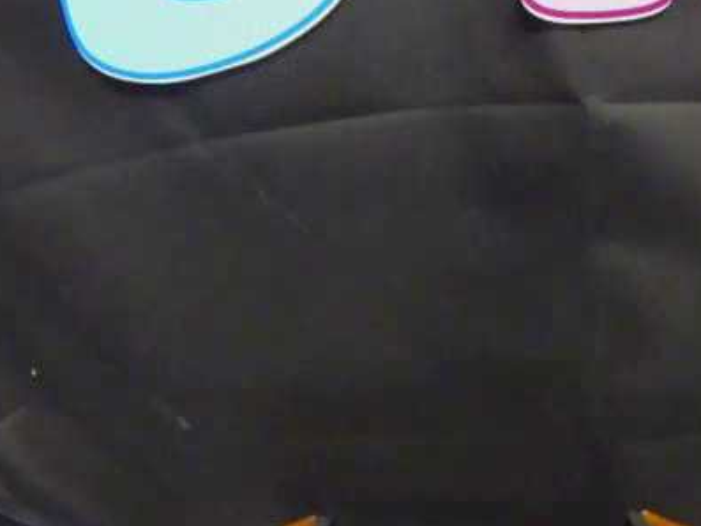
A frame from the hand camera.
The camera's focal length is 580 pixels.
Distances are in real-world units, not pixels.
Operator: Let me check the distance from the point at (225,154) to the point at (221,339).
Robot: around 8.6 inches
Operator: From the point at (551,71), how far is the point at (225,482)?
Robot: around 26.2 inches
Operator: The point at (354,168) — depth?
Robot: around 18.5 inches
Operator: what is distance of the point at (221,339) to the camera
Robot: around 23.0 inches
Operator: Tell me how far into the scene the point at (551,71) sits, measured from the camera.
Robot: around 15.6 inches
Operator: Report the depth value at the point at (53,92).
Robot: around 19.4 inches
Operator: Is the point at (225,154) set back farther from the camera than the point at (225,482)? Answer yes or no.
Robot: no
